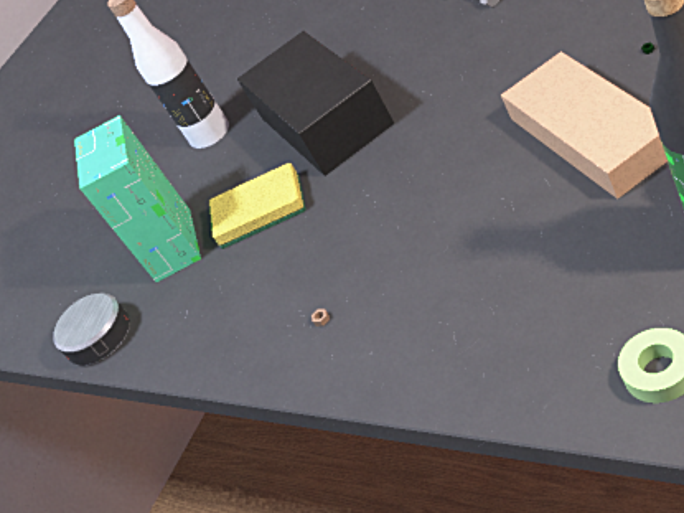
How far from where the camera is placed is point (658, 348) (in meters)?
1.039

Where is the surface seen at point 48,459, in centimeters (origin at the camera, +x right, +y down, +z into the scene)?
(-51.9, 35.9, 215.0)

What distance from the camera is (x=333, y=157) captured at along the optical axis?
4.685 ft

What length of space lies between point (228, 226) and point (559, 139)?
0.413 meters

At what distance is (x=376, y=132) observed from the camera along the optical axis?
56.70 inches

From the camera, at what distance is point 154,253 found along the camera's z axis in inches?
55.44

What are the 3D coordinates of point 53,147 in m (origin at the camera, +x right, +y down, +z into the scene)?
(-0.423, -0.161, 1.760)

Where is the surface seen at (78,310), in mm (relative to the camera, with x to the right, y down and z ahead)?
(-307, 63, 1405)

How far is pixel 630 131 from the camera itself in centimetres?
120.0

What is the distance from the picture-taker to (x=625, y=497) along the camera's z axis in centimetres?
192.5

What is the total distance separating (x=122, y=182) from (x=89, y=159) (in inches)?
2.20

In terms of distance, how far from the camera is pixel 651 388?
1007 mm

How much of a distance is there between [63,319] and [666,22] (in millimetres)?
805

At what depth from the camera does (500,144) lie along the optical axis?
1.337 meters

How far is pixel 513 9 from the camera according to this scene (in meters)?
1.505
